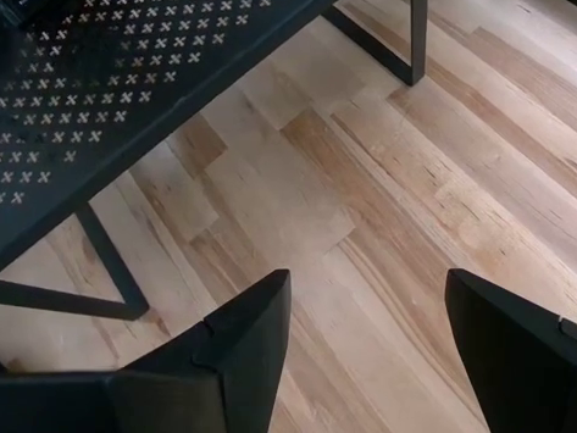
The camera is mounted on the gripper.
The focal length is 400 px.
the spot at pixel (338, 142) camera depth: 346 millimetres
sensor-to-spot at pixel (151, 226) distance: 372 millimetres
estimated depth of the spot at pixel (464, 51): 338 millimetres
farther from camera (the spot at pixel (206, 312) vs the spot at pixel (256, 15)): the spot at pixel (206, 312)
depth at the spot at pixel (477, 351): 83 millimetres
